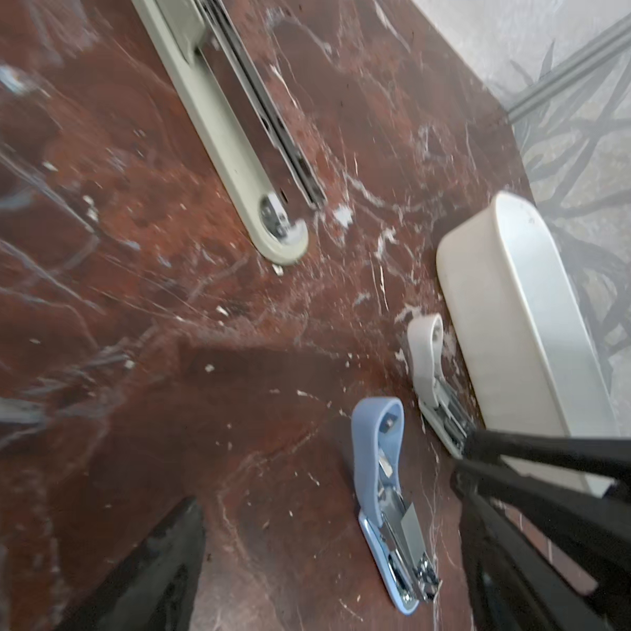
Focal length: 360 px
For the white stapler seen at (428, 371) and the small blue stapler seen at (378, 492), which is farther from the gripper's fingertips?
The white stapler.
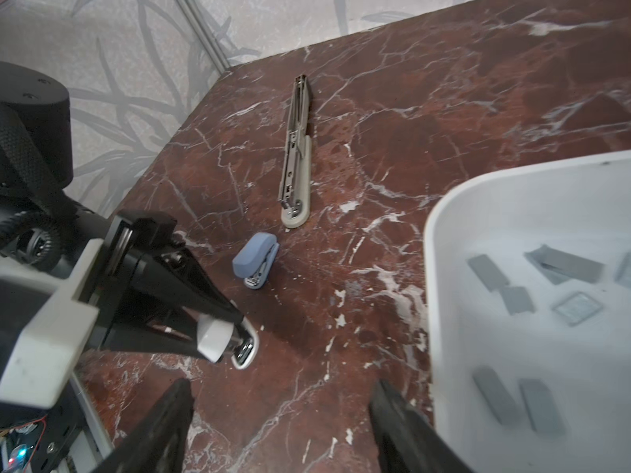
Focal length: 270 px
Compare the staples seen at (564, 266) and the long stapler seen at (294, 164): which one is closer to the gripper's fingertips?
The staples.
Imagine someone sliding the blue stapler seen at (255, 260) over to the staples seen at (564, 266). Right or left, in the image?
Right.
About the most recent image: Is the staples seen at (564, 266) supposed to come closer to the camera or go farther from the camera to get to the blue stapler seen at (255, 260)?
Farther.
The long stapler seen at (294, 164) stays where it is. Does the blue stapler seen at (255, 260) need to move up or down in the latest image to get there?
Up.
